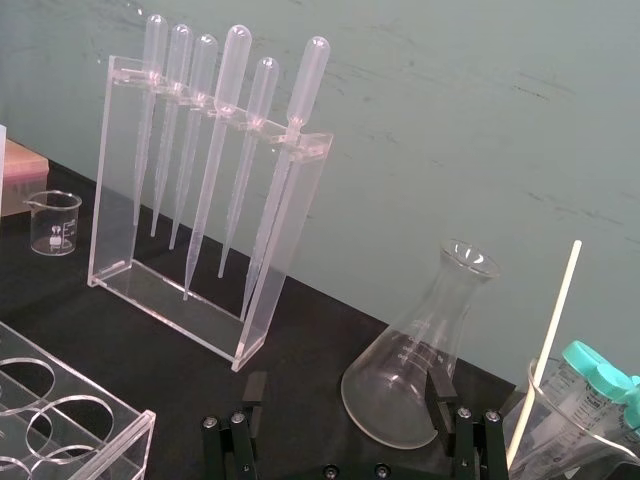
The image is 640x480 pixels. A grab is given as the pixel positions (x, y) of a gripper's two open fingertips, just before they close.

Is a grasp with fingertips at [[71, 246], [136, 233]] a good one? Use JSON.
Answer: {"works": false, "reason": "slips"}

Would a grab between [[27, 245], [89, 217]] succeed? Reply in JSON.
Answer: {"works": true}

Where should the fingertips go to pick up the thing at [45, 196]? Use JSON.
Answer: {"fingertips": [[18, 238], [86, 220]]}

